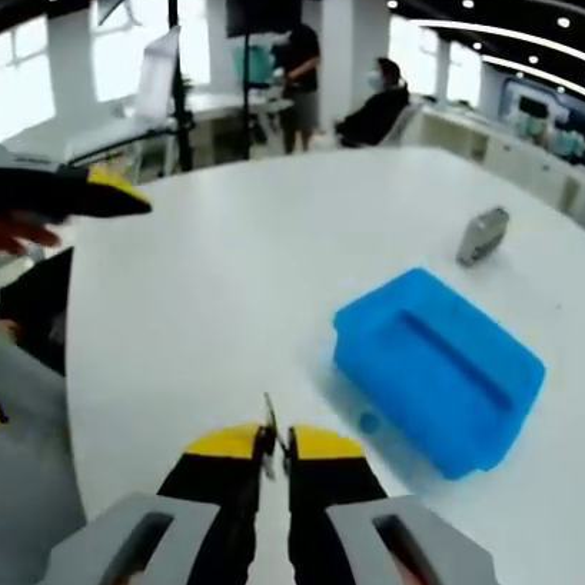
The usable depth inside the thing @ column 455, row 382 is 5.0 centimeters.
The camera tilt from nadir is 49°.
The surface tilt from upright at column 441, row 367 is 87°.
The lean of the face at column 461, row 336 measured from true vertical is 9°.
